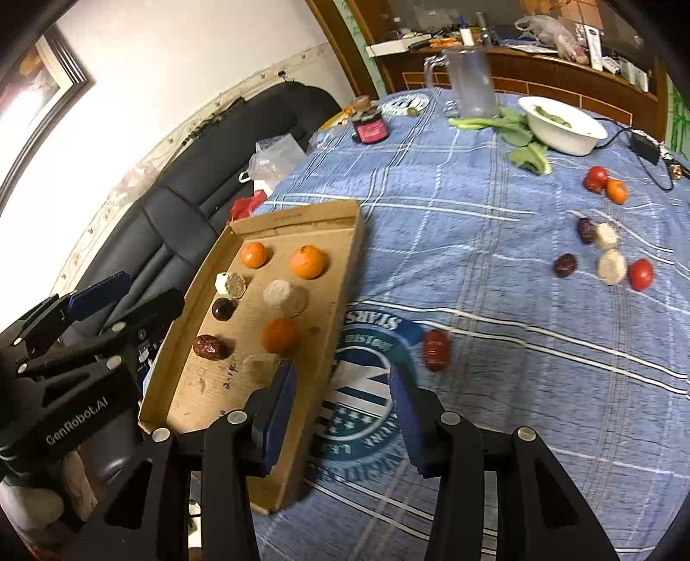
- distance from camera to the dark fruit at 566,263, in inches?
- Its depth is about 6.7 inches.
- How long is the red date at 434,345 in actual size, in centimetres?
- 3.1 centimetres.
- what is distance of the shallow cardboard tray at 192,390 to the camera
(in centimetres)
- It's roughly 25.5 centimetres from the lens.
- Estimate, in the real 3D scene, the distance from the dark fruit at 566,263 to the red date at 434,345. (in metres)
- Best guess: 0.146 metres.
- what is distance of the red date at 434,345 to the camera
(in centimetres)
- Its depth is about 18.4 centimetres.
